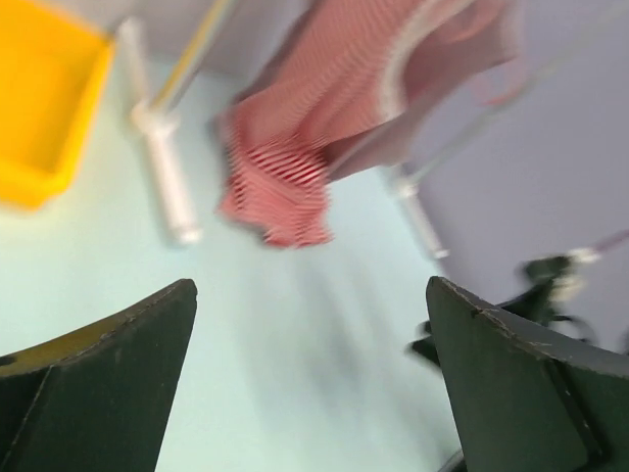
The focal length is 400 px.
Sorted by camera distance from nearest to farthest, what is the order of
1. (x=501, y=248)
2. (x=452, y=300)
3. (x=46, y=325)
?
(x=452, y=300), (x=46, y=325), (x=501, y=248)

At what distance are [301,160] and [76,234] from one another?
313 millimetres

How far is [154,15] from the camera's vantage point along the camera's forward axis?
0.597 metres

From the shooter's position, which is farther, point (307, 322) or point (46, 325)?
point (307, 322)

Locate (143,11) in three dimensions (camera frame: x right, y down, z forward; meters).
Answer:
(-0.253, -0.331, 0.586)

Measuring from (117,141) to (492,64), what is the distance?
0.437 metres

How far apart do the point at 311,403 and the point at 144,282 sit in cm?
23.3

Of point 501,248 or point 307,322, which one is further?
point 501,248

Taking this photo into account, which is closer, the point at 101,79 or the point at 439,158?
the point at 101,79

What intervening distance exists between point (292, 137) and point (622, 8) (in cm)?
63.9

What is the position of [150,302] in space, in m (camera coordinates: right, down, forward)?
(-0.047, 0.019, 0.115)

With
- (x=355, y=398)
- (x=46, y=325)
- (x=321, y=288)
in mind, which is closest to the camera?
(x=46, y=325)

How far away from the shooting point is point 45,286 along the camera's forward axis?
0.344 meters

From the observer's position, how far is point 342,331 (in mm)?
563

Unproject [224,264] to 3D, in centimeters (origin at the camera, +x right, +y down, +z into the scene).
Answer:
(-11.0, 3.4, 48.7)

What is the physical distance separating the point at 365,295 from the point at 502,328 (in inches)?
21.81

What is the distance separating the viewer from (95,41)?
1.554ft

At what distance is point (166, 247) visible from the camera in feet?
1.462

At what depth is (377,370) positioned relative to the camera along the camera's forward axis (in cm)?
56.7

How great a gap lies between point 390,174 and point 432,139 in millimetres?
129

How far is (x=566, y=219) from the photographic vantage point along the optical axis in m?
0.755

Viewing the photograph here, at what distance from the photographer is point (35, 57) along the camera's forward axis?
46.3 centimetres

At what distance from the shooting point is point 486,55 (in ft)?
1.346
